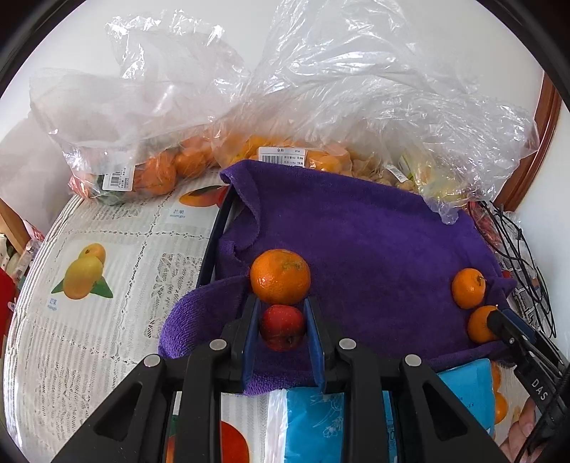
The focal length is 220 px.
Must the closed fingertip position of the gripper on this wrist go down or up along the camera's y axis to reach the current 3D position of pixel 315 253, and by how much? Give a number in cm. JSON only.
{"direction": "up", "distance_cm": 2.9}

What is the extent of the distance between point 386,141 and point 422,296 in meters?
0.18

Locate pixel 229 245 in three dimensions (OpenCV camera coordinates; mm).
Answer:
(-37, -1, 155)

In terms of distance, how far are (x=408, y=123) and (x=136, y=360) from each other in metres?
0.33

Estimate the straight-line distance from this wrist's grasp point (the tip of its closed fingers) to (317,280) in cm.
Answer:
5.6

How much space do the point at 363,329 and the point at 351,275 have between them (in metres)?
0.05

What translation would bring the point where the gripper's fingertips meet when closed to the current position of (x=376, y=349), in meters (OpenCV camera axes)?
(0.072, 0.044, 0.013)

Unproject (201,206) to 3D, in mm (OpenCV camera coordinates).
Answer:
(-85, -43, 219)

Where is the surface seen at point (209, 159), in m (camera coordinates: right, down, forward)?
(-0.091, -0.110, 0.250)

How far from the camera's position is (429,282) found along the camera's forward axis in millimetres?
192

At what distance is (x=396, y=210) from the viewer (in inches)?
9.94

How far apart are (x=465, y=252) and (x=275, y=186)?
10.50 inches

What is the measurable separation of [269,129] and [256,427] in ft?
0.87

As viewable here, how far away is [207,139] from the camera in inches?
8.82

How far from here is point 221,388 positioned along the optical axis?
0.207 ft

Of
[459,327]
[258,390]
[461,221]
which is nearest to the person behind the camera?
[258,390]

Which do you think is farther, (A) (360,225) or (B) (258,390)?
(A) (360,225)

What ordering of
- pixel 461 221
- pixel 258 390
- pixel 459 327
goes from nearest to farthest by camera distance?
pixel 258 390 < pixel 459 327 < pixel 461 221

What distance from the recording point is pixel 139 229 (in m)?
0.19

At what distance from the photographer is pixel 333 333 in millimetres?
83

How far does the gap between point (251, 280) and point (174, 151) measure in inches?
7.58

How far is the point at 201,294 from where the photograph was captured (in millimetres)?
122

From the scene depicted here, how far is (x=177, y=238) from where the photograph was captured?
187mm

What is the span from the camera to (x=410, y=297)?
0.18m

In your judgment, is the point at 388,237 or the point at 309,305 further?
the point at 388,237

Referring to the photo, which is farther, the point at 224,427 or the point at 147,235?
the point at 147,235

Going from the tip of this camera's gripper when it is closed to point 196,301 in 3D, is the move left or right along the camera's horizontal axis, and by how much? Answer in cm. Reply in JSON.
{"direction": "left", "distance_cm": 4.9}
